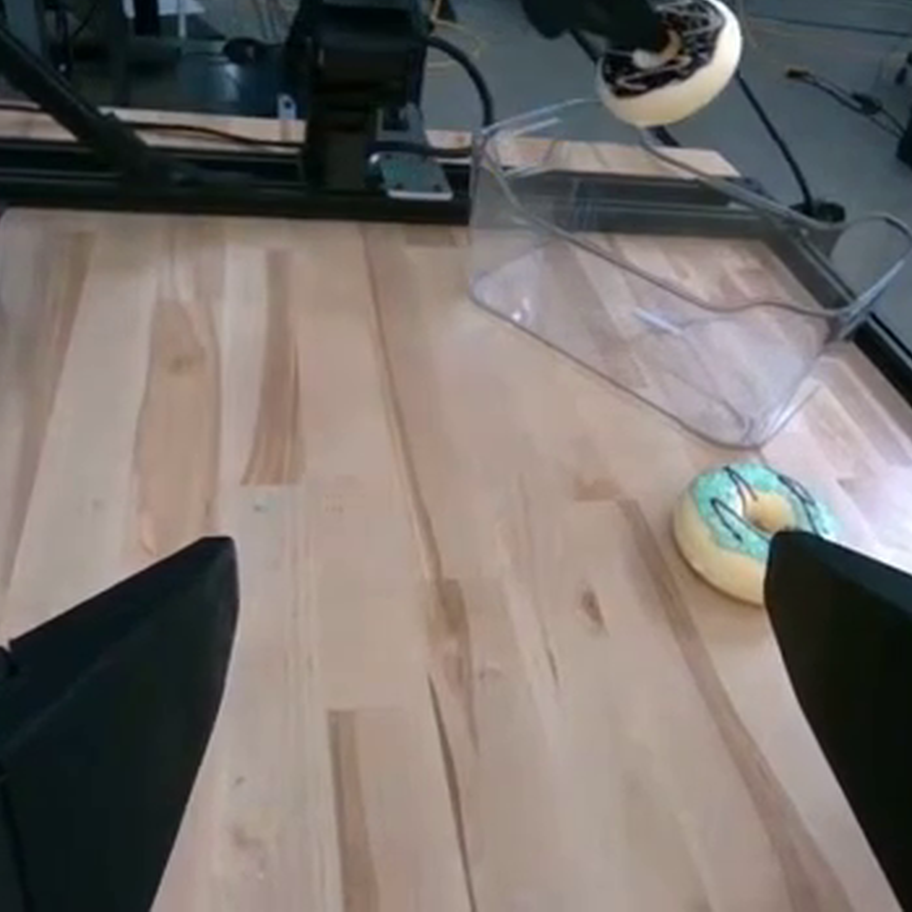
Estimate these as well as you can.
| camera depth of the donut at (746, 504) | 43 cm |
| the donut at (746, 504) left or right of hand | right |
